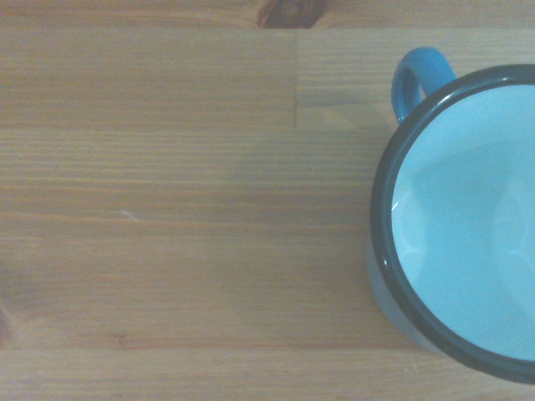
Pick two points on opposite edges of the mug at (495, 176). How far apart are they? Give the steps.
True size: about 8.6 cm
Opposite edges: (495, 67), (495, 375)
Size in the image = 375 - 67 = 308 px
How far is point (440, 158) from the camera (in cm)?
23.5
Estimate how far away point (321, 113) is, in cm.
25.5
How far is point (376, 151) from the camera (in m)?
0.252
